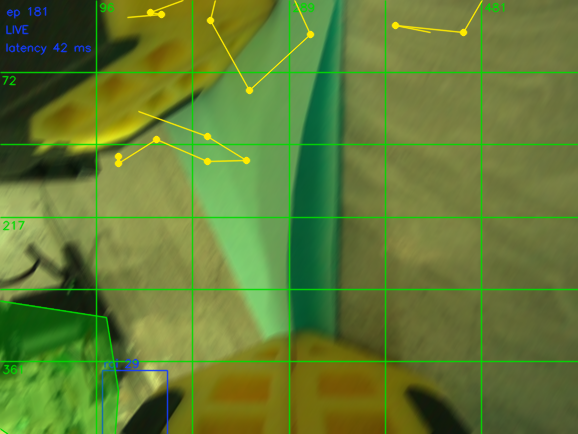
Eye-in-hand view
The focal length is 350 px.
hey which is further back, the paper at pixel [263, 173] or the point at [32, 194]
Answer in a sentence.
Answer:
The more distant is the point at [32, 194].
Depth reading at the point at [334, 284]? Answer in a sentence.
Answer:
Its depth is about 84 mm.
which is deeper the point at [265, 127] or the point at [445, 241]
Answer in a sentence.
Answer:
The point at [265, 127] lies farther out.
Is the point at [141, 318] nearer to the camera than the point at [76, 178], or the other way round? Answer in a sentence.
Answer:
The point at [76, 178] is closer.
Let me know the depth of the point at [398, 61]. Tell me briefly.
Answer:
Around 62 mm.
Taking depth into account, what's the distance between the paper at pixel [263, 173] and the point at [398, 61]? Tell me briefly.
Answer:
About 47 mm apart.
